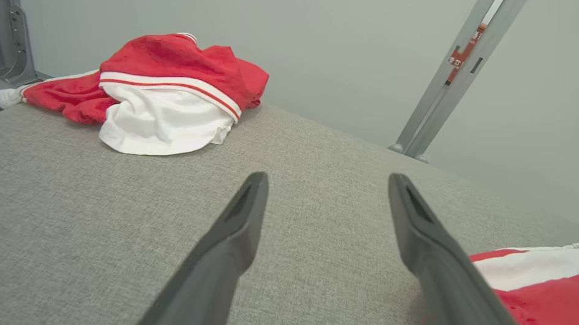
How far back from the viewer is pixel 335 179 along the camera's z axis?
0.325 m

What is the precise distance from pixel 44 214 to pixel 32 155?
0.071 metres

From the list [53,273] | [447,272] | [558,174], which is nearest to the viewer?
[447,272]

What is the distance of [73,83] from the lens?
321 mm

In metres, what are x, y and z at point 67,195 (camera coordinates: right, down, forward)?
(-0.162, 0.024, 0.232)

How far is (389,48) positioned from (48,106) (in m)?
0.589

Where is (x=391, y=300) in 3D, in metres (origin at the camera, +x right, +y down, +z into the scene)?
(0.079, 0.107, 0.223)

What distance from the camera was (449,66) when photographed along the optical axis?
2.045 ft

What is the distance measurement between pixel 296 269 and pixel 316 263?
17mm

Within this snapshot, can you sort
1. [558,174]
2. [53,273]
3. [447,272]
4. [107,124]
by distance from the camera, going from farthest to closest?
1. [558,174]
2. [107,124]
3. [53,273]
4. [447,272]

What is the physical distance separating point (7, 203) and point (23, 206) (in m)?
0.011

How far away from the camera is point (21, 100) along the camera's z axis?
0.333 m

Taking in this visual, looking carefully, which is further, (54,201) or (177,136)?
(177,136)

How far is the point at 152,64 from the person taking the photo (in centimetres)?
32.4

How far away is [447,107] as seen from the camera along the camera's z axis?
66.7cm

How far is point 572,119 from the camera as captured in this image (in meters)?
0.612

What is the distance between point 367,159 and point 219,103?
194 millimetres

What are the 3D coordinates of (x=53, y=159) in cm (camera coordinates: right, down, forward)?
(-19.1, -0.2, 25.7)

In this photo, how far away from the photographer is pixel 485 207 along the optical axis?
1.224ft

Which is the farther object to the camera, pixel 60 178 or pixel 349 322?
pixel 60 178

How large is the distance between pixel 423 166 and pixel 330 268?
0.258m

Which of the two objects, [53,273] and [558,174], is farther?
[558,174]

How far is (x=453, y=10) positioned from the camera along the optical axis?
1.865 feet
